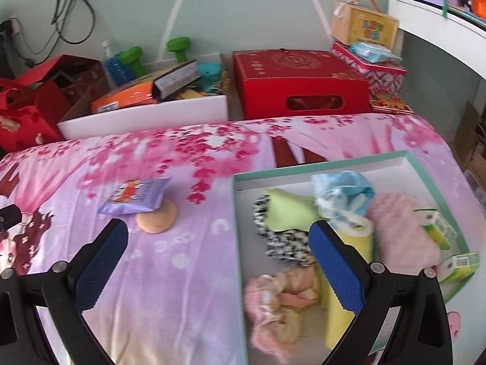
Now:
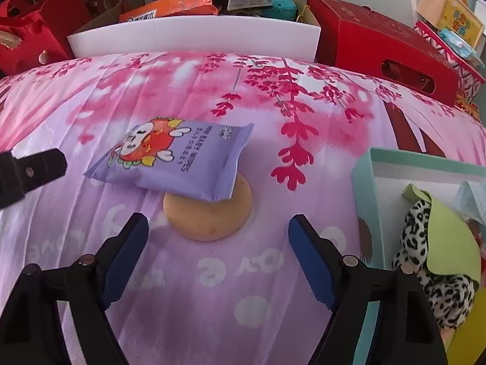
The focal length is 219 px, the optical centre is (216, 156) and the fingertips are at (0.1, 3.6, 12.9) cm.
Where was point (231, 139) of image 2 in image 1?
[161, 185]
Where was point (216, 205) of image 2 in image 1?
[159, 215]
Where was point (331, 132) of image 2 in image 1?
[223, 169]
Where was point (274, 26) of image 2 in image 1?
[194, 104]
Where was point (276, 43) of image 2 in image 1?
[198, 114]
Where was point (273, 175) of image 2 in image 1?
[187, 199]
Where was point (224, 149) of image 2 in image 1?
[157, 190]
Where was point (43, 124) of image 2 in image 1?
[59, 190]
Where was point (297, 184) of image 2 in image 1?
[200, 201]
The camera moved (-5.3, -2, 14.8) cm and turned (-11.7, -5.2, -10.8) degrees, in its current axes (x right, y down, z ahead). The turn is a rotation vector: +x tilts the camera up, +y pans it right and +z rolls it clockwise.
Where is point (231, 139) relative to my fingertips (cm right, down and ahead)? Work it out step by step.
Match in image 1: (161, 185)
Lens distortion: small
Corrected for the turn = (161, 185) rotated by (11.7, 5.2, 10.8) degrees = (182, 131)
Parallax in x = 182 - 231 = -49 px
Pixels from centre = 182 - 216 = -34 px
Depth = (focal length · move right - pixels from centre · move ahead) / parallax = (219 · (-5.3) - (-34) · 14.8) / (-49) = (-1160.7 - (-503.2)) / (-49) = -657.5 / (-49) = 13.4 cm
Right of the camera = (x - centre x) · depth / focal length = (231 - 216) · 13.4 / 219 = 0.9 cm
Down from the camera = (y - centre y) · depth / focal length = (139 - 156) · 13.4 / 219 = -1.0 cm
From the fingertips = (right, down, depth) - fingertips = (0.9, -1.0, 13.4) - (0.1, 3.6, 12.9) = (0.8, -4.6, 0.5) cm
Between the fingers? no
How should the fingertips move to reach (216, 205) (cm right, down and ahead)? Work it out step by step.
Match in image 1: (159, 215)
Lens distortion: too large to triangulate
Depth ≈ 11.8 cm
Right of the camera = (x - centre x) · depth / focal length = (216 - 216) · 11.8 / 219 = 0.0 cm
Down from the camera = (y - centre y) · depth / focal length = (205 - 156) · 11.8 / 219 = 2.6 cm
From the fingertips = (right, down, depth) - fingertips = (0.0, 2.6, 11.8) - (0.1, 3.6, 12.9) = (-0.1, -1.0, -1.1) cm
Between the fingers? maybe
